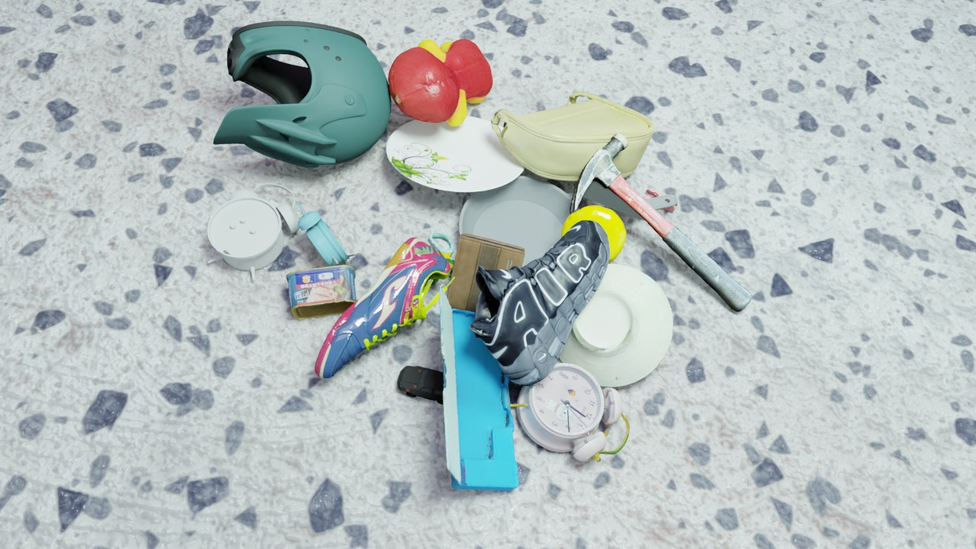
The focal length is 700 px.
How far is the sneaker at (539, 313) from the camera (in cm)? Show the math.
Edges: (593, 221), (507, 378)
Actual span across the view ≈ 24.1 cm
Span in the image = √((593 - 507)² + (378 - 221)²) = 179 px
Distance = focal length × actual span / span in the image = 700 × 24.1 / 179 = 94.2 cm
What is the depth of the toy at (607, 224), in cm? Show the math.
Edges: (569, 214), (624, 244)
Actual span across the view ≈ 9.2 cm
Span in the image = √((624 - 569)² + (244 - 214)²) = 63 px
Distance = focal length × actual span / span in the image = 700 × 9.2 / 63 = 102.2 cm
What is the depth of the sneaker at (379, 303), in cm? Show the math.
Edges: (447, 237), (323, 378)
Actual span across the view ≈ 26.3 cm
Span in the image = √((447 - 323)² + (378 - 237)²) = 188 px
Distance = focal length × actual span / span in the image = 700 × 26.3 / 188 = 97.9 cm
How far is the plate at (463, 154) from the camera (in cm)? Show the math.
Edges: (390, 162), (509, 153)
Actual span across the view ≈ 19.7 cm
Span in the image = √((509 - 390)² + (162 - 153)²) = 119 px
Distance = focal length × actual span / span in the image = 700 × 19.7 / 119 = 115.9 cm
